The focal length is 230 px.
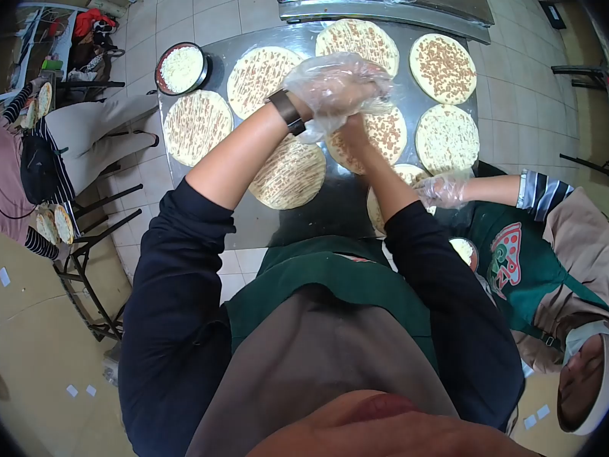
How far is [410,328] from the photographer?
19.2 cm

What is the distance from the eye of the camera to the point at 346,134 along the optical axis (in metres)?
0.39

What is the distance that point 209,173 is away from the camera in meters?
0.23

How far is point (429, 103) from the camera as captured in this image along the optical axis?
0.48 metres

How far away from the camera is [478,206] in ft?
1.85

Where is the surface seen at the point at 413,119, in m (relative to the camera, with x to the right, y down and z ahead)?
(0.277, -0.274, 0.500)

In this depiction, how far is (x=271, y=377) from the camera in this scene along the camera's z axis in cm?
14.2

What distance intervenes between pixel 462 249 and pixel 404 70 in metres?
0.48

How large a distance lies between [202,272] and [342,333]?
0.16m

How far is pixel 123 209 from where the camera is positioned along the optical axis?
4.715 feet

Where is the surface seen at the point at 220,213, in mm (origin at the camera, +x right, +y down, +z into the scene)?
(-103, -18, 274)

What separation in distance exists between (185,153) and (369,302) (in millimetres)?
564

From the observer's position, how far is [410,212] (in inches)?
14.95

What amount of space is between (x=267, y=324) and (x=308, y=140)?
1.490ft

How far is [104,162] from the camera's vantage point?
684mm

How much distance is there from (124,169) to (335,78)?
179.2 cm

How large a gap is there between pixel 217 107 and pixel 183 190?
35.9 centimetres

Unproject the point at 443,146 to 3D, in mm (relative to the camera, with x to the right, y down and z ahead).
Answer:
(353, -206, 489)
